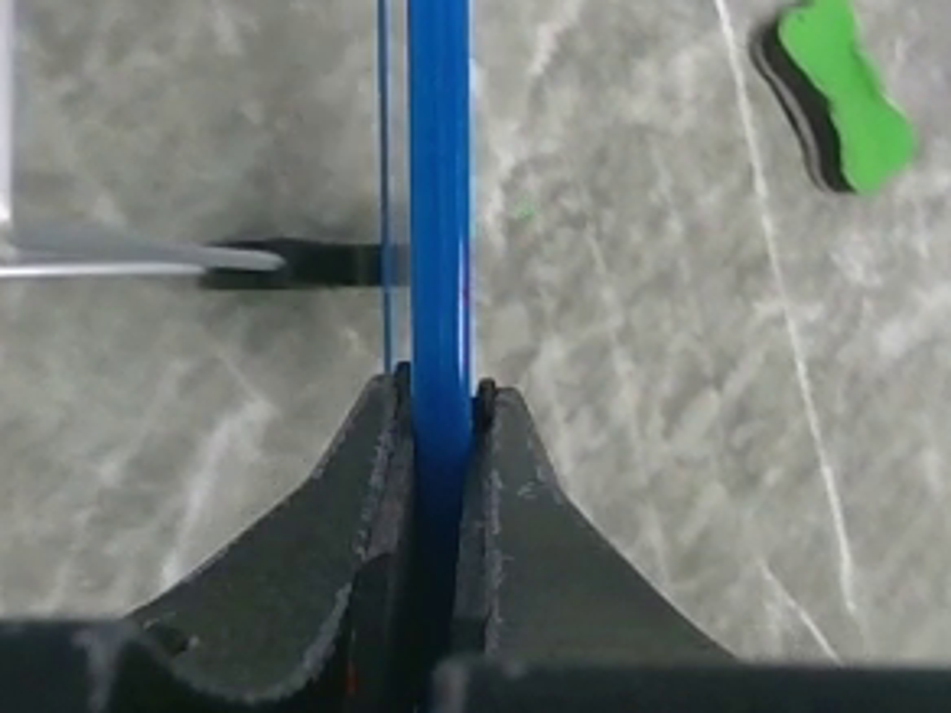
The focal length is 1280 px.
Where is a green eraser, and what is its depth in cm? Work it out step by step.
Position in the image: (851, 125)
Opposite edges: (791, 9), (880, 186)
Size in pixels = √((880 − 791)² + (186 − 9)²) = 198 px
Physical size ≈ 7.4 cm
Distance = focal length × physical size / size in pixels = 1280 × 7.4 / 198 = 47.8 cm
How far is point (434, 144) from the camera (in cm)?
12.3
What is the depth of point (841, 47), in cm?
47.2
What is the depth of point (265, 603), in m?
0.08
